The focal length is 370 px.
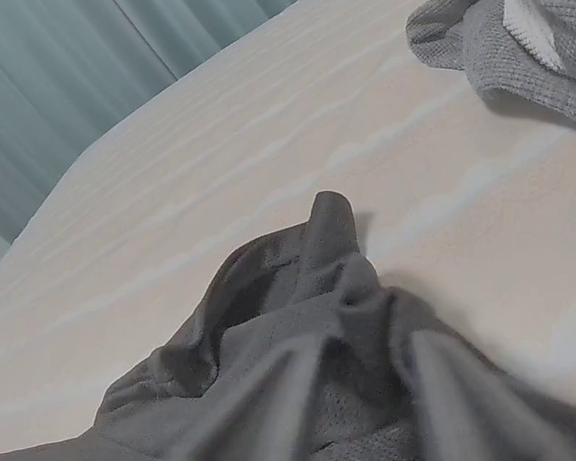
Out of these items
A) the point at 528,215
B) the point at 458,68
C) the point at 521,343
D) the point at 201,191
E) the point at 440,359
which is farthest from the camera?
the point at 201,191

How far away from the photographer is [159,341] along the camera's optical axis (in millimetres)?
214

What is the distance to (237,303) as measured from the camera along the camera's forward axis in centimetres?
15.5

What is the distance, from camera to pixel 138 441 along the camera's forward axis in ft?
0.453

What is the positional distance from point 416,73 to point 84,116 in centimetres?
168.5

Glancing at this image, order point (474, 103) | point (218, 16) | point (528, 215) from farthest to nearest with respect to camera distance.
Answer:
point (218, 16), point (474, 103), point (528, 215)

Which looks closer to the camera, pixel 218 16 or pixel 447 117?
pixel 447 117

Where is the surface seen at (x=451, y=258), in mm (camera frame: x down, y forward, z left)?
(12, 133, -60)

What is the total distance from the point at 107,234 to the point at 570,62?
1.432 feet

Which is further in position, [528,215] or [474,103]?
[474,103]

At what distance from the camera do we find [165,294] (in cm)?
24.5

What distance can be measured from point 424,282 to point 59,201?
2.930 feet

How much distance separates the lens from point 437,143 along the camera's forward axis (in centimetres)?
17.6

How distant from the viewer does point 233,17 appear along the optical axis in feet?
3.933

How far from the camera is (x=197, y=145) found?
1.398 feet

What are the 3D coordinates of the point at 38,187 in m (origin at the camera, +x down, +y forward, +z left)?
(-0.170, 1.864, 1.348)

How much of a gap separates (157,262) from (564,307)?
0.261 metres

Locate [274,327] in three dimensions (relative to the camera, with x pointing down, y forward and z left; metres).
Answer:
(0.032, 0.124, 0.005)

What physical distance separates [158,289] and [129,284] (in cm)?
4.6

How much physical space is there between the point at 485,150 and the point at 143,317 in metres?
0.224

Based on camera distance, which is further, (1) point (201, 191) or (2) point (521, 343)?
(1) point (201, 191)

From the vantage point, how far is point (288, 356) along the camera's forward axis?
88 millimetres

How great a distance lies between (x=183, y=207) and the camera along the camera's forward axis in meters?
0.325
